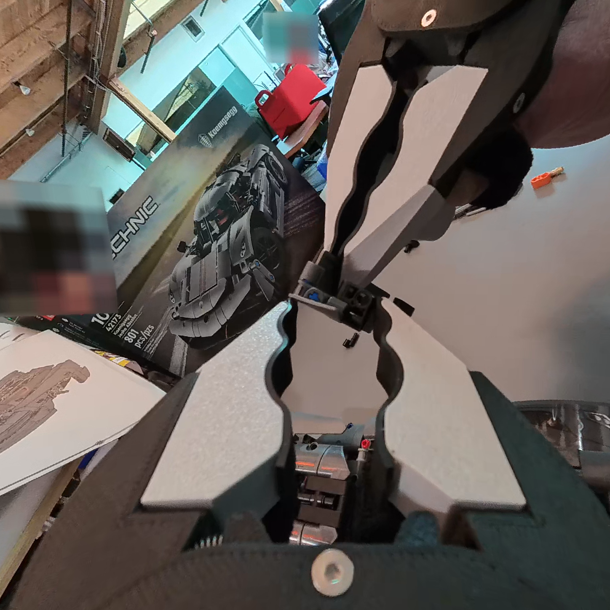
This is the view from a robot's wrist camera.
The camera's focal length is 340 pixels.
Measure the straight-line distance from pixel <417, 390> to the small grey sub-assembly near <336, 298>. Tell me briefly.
distance from pixel <417, 390> to the small grey sub-assembly near <336, 298> is roughly 6.2 cm
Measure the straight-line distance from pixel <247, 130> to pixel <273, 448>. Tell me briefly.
distance from pixel <247, 130> to pixel <273, 448> is roughly 56.9 cm
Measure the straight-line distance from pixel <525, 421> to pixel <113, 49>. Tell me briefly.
distance from pixel <525, 421> to pixel <113, 49> is roughly 730.2 cm
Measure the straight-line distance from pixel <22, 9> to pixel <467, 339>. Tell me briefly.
distance from pixel <22, 9> to pixel <467, 339> is roughly 654.6 cm
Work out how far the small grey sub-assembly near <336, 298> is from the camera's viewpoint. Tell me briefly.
Looking through the camera, the small grey sub-assembly near <336, 298> is about 13.7 cm away.
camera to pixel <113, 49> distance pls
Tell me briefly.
Pixel <113, 49> is at a depth of 569.0 cm.
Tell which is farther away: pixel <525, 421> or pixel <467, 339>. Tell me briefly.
Looking at pixel <525, 421> and pixel <467, 339>, the one further back is pixel <467, 339>.
